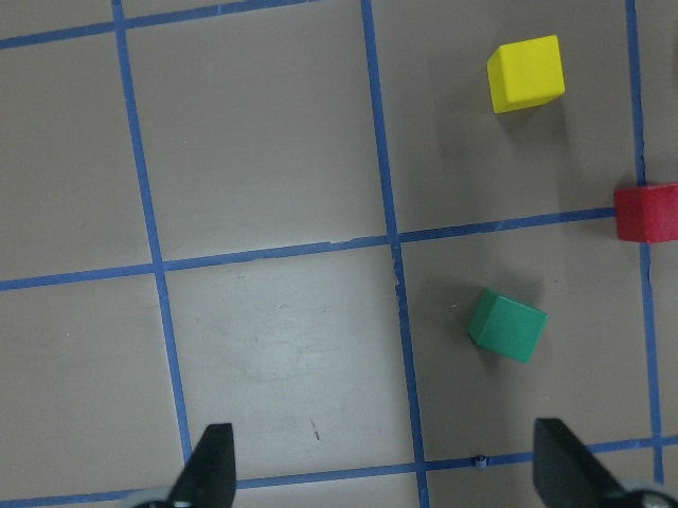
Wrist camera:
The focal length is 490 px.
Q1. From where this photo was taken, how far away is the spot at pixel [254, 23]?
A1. Somewhere near 46.9 cm.

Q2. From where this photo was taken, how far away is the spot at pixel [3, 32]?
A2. Somewhere near 47.9 cm.

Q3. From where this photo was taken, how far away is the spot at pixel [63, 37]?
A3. Somewhere near 47.8 cm.

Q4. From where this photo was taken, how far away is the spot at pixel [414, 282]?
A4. Somewhere near 48.9 cm.

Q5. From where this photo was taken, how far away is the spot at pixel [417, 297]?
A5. Somewhere near 49.1 cm.

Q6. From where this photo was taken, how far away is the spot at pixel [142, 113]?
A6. Somewhere near 48.3 cm.

